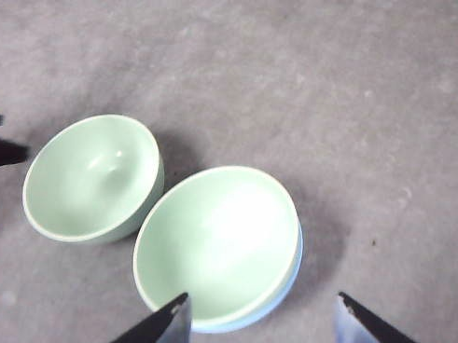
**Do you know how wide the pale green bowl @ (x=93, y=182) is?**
approximately 13.3 cm

